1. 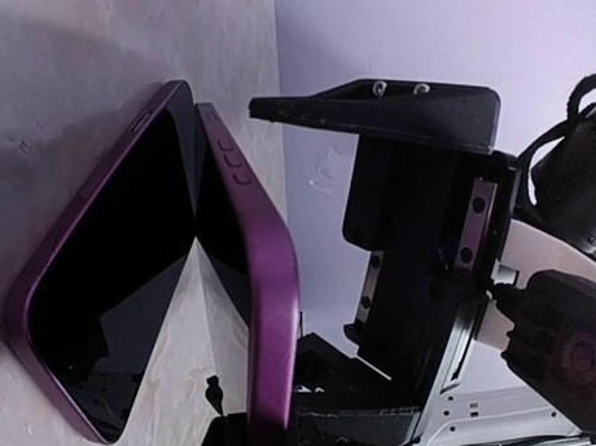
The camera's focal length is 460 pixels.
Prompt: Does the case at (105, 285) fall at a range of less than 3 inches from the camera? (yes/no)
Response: No

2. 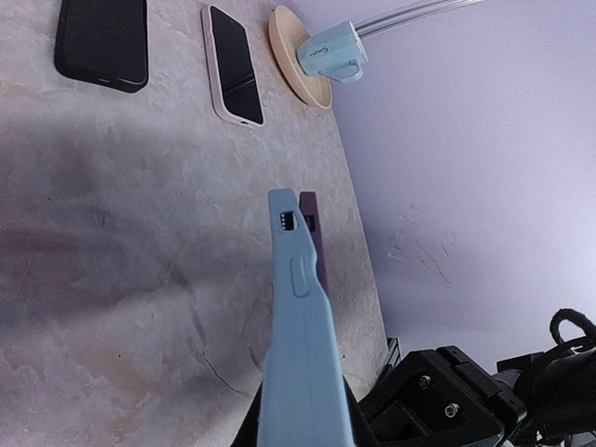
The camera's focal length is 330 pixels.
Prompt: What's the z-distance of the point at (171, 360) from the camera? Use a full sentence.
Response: The point at (171, 360) appears at a camera distance of 7.5 inches.

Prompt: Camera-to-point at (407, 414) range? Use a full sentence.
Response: In this image, the depth of the point at (407, 414) is roughly 5.2 inches.

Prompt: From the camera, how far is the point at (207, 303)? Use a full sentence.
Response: The camera is separated from the point at (207, 303) by 9.2 inches.

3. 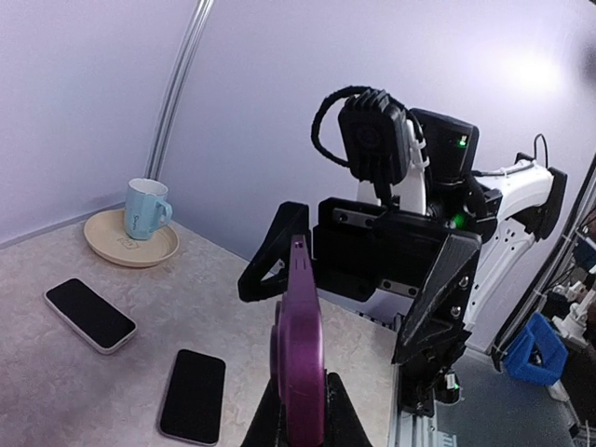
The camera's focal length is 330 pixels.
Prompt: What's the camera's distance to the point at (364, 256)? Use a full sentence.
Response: In this image, the depth of the point at (364, 256) is roughly 8.7 inches.

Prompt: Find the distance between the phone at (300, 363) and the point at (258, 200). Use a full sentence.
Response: The distance separating the phone at (300, 363) and the point at (258, 200) is roughly 29.0 inches.

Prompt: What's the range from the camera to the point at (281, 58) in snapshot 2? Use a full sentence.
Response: The distance from the camera to the point at (281, 58) in snapshot 2 is 17.3 inches.

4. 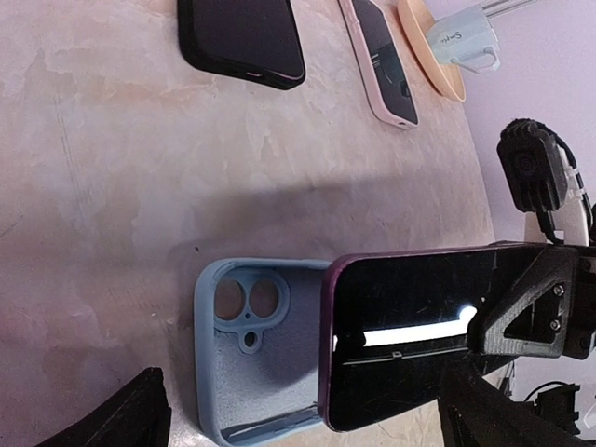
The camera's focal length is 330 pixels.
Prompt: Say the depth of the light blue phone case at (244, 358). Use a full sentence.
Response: The z-distance from the camera to the light blue phone case at (244, 358) is 4.9 inches.

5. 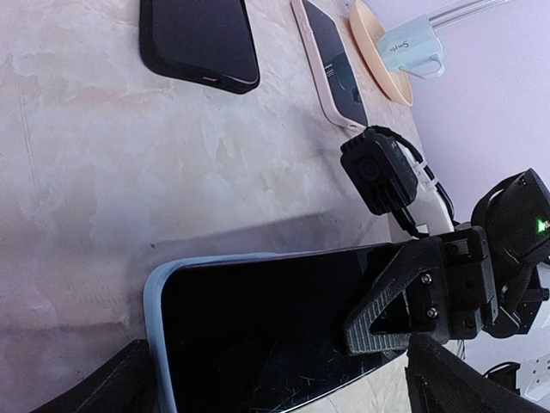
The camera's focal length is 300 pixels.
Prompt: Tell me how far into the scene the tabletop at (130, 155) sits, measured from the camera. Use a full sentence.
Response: The tabletop at (130, 155) sits 4.4 inches from the camera.

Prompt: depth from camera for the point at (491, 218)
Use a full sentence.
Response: The point at (491, 218) has a depth from the camera of 7.7 inches.

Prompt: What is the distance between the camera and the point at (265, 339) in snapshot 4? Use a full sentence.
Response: Seen from the camera, the point at (265, 339) in snapshot 4 lies at a depth of 5.2 inches.

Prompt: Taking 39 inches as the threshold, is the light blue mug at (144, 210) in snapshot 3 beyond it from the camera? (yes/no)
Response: No

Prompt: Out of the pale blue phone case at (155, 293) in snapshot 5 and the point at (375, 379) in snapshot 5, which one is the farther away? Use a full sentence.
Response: Of the pale blue phone case at (155, 293) in snapshot 5 and the point at (375, 379) in snapshot 5, the camera is farther from the point at (375, 379) in snapshot 5.

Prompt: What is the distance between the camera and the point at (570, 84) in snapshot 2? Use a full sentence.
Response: Measured from the camera, the point at (570, 84) in snapshot 2 is 20.0 inches away.

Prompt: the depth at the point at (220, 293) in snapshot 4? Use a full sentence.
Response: The distance from the camera to the point at (220, 293) in snapshot 4 is 4.8 inches.

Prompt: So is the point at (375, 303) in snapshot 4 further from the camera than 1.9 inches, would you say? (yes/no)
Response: Yes

